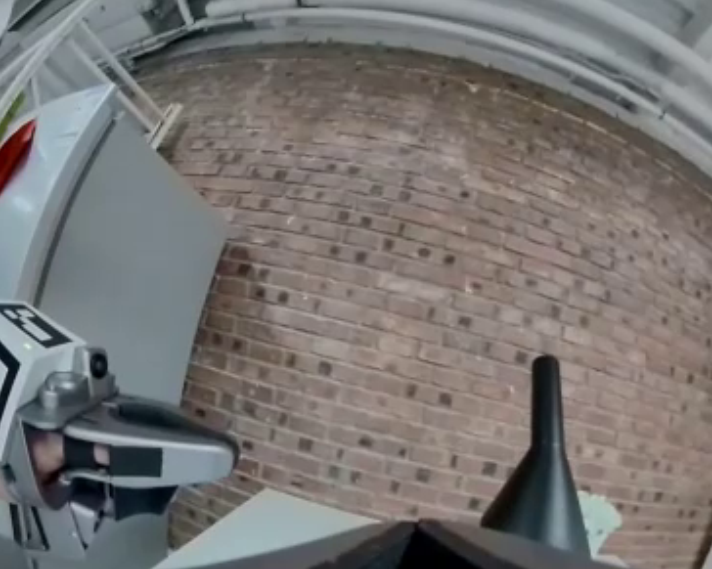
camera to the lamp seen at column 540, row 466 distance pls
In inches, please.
10

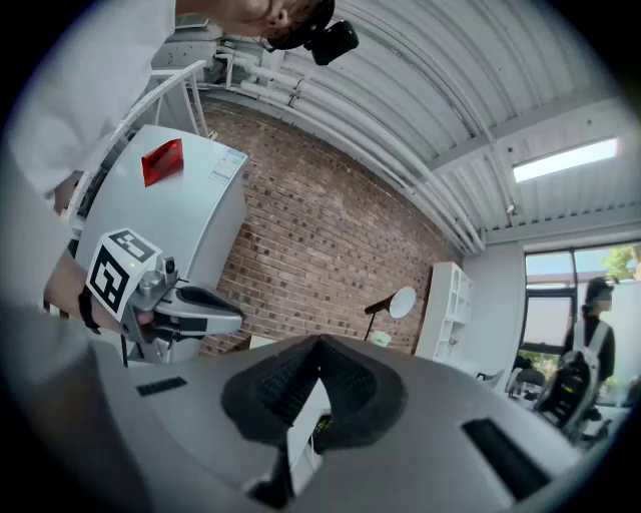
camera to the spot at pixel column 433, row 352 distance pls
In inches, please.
50

